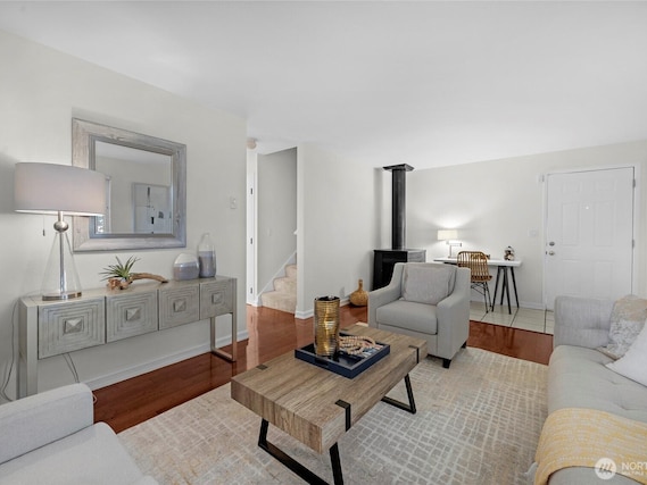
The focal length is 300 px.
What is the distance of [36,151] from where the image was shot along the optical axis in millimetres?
1997

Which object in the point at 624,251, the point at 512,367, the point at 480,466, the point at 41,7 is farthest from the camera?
the point at 624,251

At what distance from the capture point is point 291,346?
298cm

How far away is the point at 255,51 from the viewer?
2045 millimetres

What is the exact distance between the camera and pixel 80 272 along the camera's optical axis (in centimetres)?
217

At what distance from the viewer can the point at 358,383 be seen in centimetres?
135

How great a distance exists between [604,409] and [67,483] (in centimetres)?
180

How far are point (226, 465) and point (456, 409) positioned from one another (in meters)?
1.36

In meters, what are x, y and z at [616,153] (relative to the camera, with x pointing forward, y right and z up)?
(3.77, 3.91, 1.18)

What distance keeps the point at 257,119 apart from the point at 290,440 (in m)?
2.93

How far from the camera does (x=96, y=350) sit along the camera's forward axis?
223cm

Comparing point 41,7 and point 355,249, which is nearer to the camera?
point 41,7

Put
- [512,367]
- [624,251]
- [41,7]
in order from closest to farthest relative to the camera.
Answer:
1. [41,7]
2. [512,367]
3. [624,251]

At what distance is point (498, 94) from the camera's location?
253 centimetres

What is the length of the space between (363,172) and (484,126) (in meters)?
2.19

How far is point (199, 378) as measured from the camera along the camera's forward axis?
2.37 m

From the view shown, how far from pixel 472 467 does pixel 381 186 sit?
4.81 m

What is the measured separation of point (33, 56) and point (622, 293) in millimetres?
6401

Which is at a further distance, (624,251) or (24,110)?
(624,251)

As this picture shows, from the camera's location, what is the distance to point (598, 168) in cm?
388

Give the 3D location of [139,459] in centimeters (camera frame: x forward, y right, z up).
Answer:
(150, -90, -107)

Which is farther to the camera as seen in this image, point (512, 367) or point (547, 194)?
point (547, 194)

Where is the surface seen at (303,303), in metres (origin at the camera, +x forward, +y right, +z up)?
(3.96, -0.26, -0.82)
